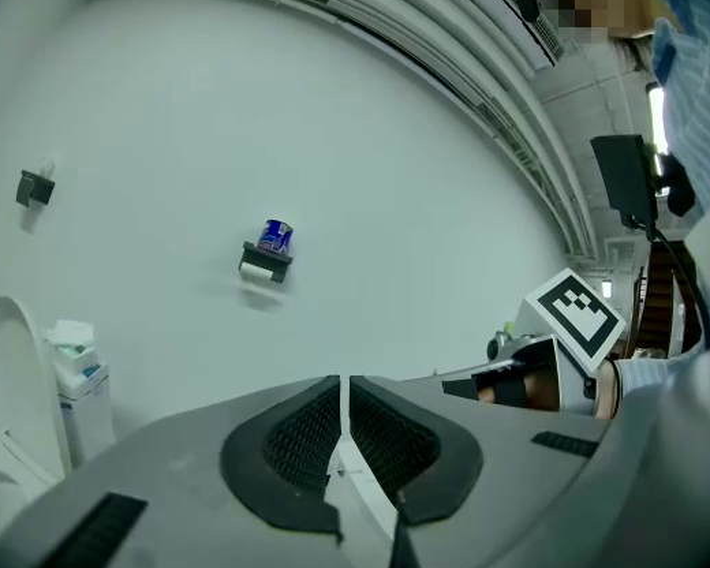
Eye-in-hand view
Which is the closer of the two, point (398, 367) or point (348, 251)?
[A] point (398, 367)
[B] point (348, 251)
B
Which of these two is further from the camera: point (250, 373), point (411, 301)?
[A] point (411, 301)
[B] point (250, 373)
A
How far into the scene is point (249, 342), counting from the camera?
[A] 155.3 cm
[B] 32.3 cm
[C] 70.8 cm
C
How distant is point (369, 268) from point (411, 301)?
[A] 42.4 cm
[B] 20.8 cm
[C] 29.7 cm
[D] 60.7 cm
C
